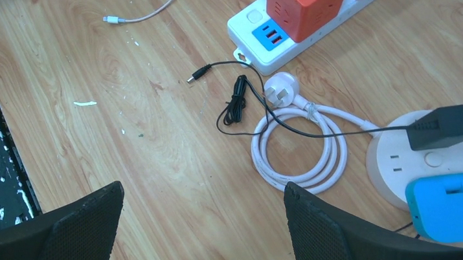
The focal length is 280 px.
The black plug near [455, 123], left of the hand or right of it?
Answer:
right
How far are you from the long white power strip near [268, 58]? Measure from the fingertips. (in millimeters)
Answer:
about 215 mm
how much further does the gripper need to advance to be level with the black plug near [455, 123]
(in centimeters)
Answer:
about 8.0 cm
